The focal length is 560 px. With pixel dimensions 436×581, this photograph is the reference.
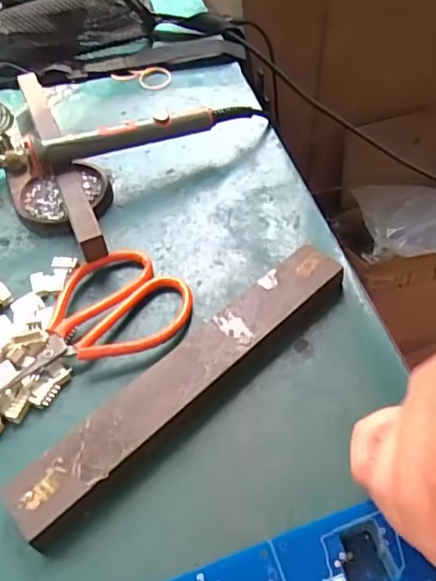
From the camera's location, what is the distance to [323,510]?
0.272 meters

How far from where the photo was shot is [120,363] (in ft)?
1.090

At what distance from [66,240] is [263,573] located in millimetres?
244

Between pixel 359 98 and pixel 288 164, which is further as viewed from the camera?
pixel 359 98

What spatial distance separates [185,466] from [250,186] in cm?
21.2

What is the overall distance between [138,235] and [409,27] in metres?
0.698

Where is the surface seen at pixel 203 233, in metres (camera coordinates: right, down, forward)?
(-0.010, -0.040, 0.390)

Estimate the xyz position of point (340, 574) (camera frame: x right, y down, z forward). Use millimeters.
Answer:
(49, 112, 237)

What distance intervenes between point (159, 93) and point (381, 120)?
601mm

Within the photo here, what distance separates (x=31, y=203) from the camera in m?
0.413

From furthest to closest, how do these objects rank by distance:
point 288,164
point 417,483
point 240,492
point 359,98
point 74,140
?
1. point 359,98
2. point 288,164
3. point 74,140
4. point 240,492
5. point 417,483

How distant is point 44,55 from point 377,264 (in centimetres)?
68.0

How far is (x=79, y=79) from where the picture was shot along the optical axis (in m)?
0.522

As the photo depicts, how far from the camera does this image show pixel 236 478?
0.921 feet

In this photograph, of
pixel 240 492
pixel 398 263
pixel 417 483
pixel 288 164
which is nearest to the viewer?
pixel 417 483

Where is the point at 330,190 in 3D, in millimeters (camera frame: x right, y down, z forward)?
(222, -198, 1080)

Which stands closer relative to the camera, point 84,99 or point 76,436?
point 76,436

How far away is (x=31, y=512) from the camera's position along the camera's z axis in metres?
0.268

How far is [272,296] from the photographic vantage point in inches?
13.05

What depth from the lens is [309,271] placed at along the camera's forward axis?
0.340 meters

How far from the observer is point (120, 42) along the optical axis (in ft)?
1.843

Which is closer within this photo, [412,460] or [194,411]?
[412,460]

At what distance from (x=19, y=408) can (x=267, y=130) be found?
0.286 metres
